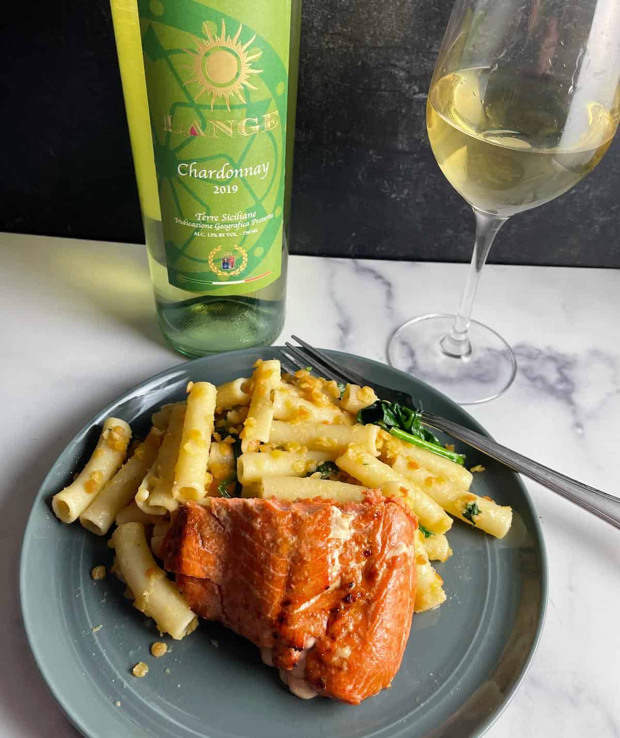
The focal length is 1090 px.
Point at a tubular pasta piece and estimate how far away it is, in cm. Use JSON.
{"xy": [195, 443], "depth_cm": 48.3}
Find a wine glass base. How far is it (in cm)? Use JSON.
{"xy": [452, 369], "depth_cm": 60.7}
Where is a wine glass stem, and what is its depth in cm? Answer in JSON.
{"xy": [469, 295], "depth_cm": 59.4}
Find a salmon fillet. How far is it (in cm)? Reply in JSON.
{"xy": [303, 585], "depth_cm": 43.6}
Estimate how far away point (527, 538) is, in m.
0.488
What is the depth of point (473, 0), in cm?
48.0
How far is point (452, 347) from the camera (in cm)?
61.8
